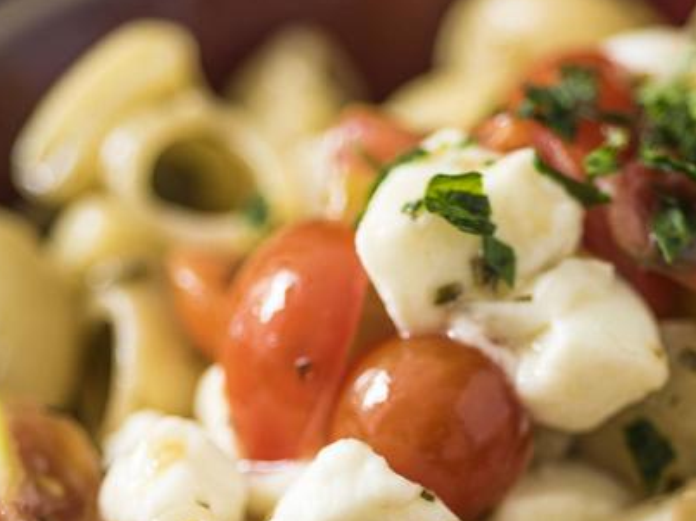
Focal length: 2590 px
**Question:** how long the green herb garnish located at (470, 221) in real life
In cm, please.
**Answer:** Somewhere around 1.3 cm.

